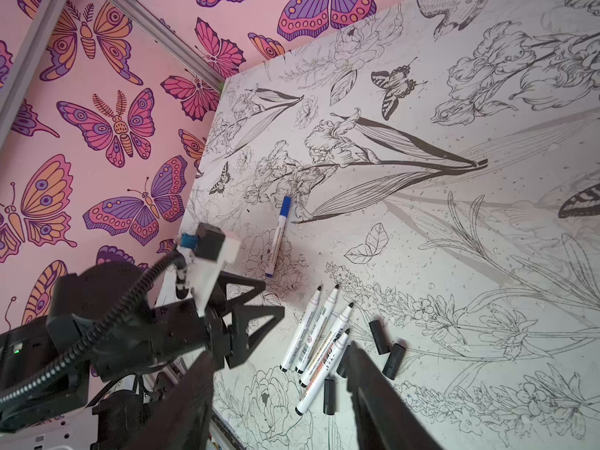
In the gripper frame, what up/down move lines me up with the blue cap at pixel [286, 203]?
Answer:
down: 9.4 centimetres
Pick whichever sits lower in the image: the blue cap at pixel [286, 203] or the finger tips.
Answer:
the finger tips
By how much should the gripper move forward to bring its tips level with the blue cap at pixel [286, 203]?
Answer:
35.8 centimetres
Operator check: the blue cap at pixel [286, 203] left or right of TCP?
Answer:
right
